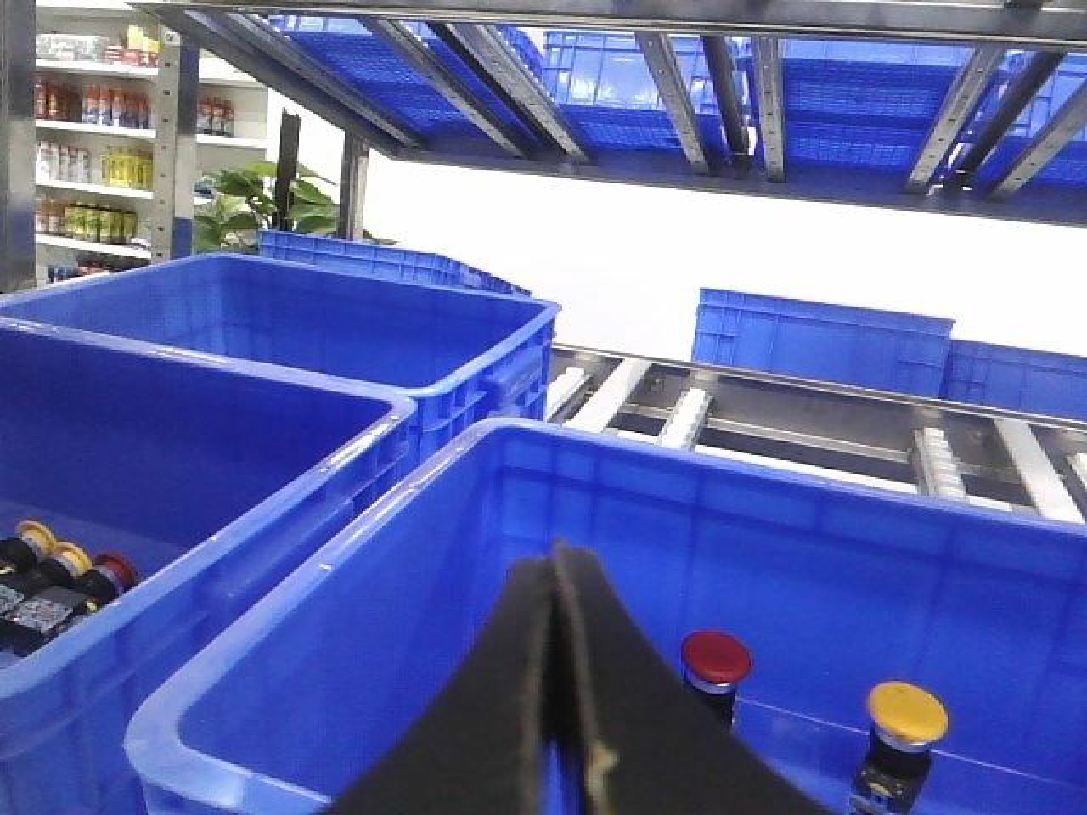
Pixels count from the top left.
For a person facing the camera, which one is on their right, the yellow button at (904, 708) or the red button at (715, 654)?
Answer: the red button
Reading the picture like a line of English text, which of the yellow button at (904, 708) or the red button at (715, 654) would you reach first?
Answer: the red button
